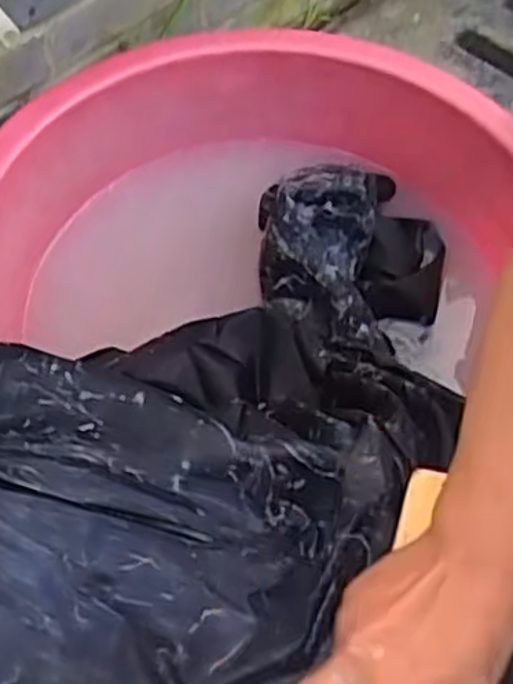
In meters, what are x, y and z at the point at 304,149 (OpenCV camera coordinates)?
(0.050, -0.200, 0.875)

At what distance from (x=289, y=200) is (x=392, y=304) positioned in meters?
0.148

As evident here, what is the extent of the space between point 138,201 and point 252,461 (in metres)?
0.411

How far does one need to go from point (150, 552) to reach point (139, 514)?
0.024 m

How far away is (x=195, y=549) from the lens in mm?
545

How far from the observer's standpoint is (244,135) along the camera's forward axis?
86.7 cm

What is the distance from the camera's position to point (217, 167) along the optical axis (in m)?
0.872

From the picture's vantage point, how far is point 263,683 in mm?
522

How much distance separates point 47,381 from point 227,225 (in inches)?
15.04

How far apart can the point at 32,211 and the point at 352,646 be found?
46.9 cm

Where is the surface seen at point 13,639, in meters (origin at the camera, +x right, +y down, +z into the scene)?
(-0.151, 0.183, 0.547)

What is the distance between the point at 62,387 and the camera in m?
0.549

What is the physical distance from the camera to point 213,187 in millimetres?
870

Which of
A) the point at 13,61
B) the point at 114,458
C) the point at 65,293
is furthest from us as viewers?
the point at 65,293

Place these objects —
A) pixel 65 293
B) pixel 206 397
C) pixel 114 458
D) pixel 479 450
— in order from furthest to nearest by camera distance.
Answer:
1. pixel 65 293
2. pixel 206 397
3. pixel 114 458
4. pixel 479 450

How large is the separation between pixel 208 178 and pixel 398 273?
8.92 inches

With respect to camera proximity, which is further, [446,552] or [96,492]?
[96,492]

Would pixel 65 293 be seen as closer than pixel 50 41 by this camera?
No

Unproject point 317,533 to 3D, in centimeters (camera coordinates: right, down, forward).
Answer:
(3.6, 11.4, 52.6)

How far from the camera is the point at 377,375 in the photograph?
0.654m

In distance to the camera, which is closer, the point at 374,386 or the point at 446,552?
the point at 446,552

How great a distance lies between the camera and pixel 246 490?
0.518 meters

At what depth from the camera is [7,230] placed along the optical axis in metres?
0.722
